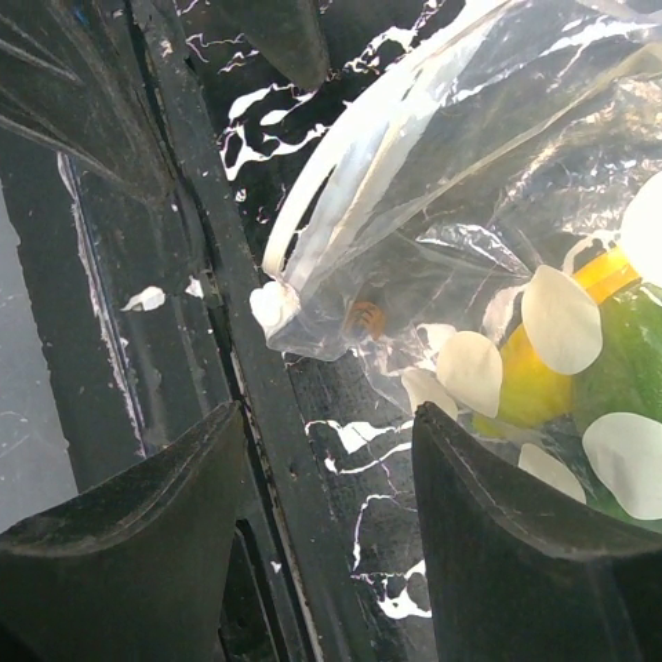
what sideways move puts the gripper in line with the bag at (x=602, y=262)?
6.6 cm right

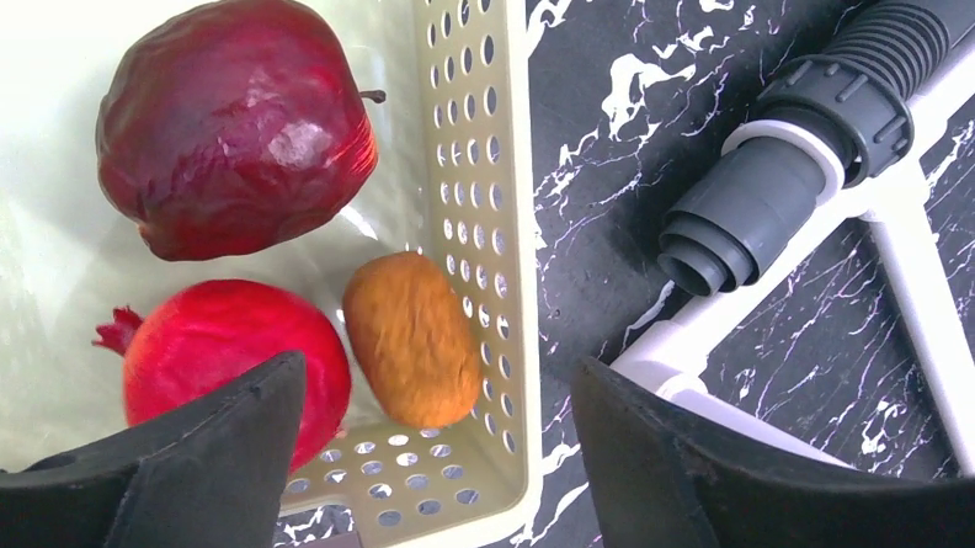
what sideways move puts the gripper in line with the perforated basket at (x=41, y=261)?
14.6 cm left

